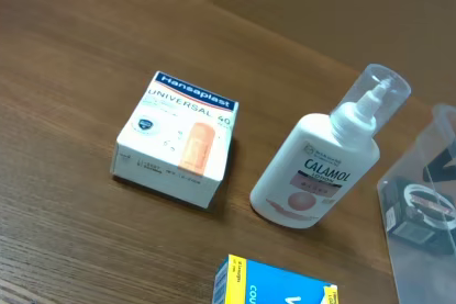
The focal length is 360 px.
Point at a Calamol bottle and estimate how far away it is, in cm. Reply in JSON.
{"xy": [326, 155], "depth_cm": 23.8}
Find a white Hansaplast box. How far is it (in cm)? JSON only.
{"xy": [173, 143], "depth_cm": 26.3}
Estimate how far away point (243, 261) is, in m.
0.233
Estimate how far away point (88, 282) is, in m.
0.219
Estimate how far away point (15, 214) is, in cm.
23.1
